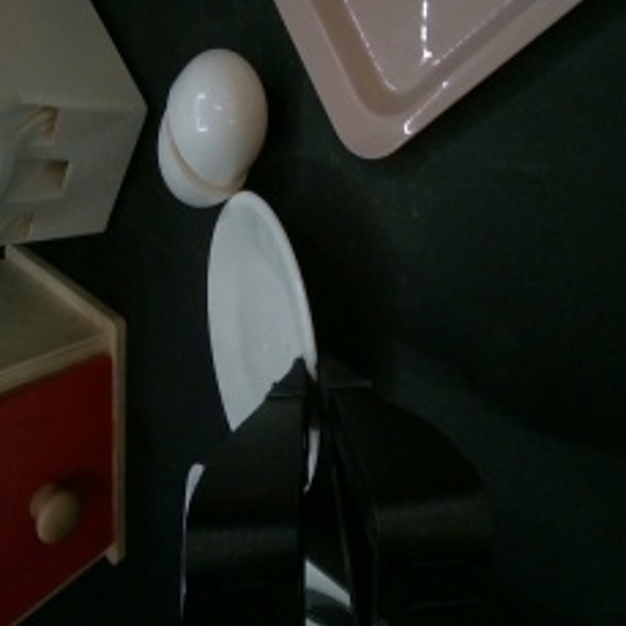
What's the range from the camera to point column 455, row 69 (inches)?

It's roughly 5.5 in from the lens.

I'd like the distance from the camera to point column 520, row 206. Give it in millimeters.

Its depth is about 142 mm.

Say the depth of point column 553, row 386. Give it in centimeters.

It's about 14.5 cm away.

